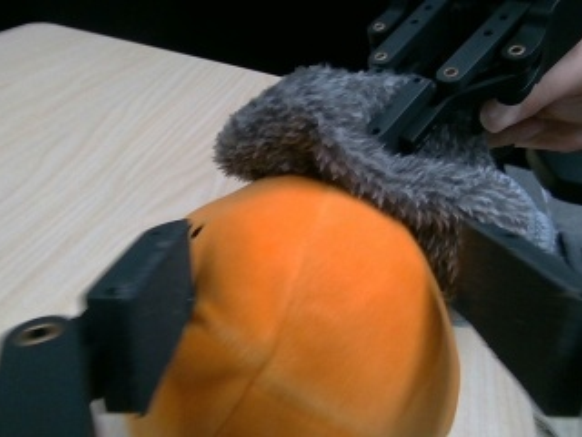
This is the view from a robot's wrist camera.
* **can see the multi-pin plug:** No
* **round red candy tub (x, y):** Can't see any round red candy tub
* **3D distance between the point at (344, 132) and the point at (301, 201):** 4 cm
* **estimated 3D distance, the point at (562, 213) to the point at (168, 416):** 175 cm
